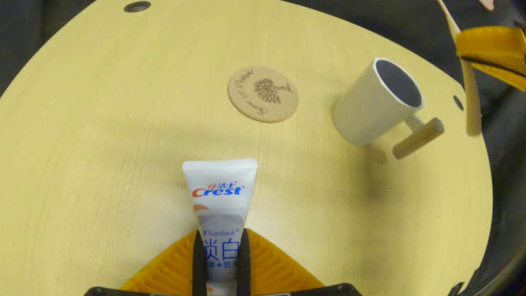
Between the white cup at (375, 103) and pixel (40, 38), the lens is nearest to the white cup at (375, 103).
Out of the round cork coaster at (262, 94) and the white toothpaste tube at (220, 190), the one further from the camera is the round cork coaster.
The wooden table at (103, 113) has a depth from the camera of 208 mm.
